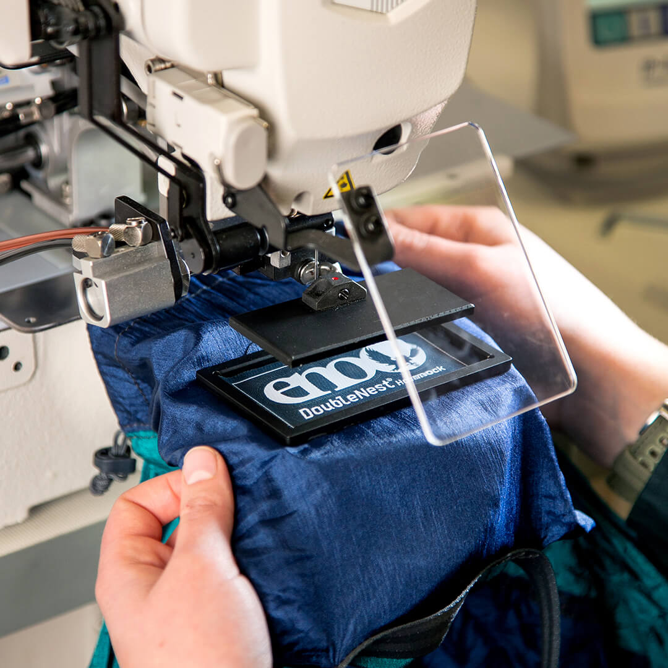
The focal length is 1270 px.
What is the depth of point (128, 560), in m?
0.558
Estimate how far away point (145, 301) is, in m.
0.549
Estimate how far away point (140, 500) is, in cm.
58.1
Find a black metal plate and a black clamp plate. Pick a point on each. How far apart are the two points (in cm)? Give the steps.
Black metal plate: at (347, 390), depth ≈ 56.8 cm
Black clamp plate: at (350, 319), depth ≈ 57.7 cm
Gap in the image plane ≈ 3.2 cm
Depth gap = 57.7 - 56.8 = 0.9 cm
Total distance = √(gap in the image plane² + depth gap²) = √(3.2² + 0.9²) = 3.3 cm
